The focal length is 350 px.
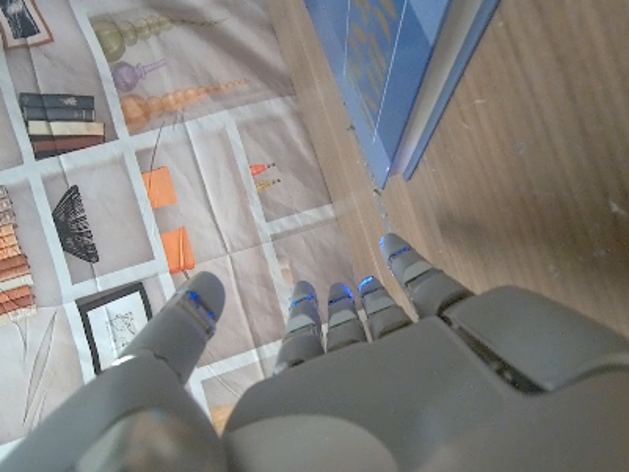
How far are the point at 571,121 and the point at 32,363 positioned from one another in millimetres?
673

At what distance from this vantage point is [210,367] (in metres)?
0.54

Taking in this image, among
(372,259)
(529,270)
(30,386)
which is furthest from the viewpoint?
(30,386)

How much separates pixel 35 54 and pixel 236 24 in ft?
1.03

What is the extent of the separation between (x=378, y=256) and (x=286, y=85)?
1.135 feet

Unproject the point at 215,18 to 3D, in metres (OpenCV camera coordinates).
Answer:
(-0.161, -0.331, 0.614)

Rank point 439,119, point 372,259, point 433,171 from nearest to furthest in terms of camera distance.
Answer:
point 439,119, point 433,171, point 372,259

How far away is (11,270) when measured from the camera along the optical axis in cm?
54.0

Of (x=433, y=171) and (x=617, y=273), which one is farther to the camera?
(x=433, y=171)

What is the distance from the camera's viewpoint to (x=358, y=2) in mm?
180

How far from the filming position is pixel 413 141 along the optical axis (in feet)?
0.65

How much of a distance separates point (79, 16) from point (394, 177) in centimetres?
60.4

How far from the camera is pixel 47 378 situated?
52.2cm

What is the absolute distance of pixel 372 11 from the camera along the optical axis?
0.17m

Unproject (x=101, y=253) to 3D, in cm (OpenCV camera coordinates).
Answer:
(-32.0, 2.6, 54.8)

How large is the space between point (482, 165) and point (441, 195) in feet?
0.16

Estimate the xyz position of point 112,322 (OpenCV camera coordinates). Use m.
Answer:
(-0.300, 0.120, 0.536)

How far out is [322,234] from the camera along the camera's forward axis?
0.58 metres

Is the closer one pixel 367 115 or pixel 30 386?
pixel 367 115

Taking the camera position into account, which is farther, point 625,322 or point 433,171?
point 433,171

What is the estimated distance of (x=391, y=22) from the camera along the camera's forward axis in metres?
0.15

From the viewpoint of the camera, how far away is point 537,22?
0.353ft

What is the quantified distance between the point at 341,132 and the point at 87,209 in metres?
0.41
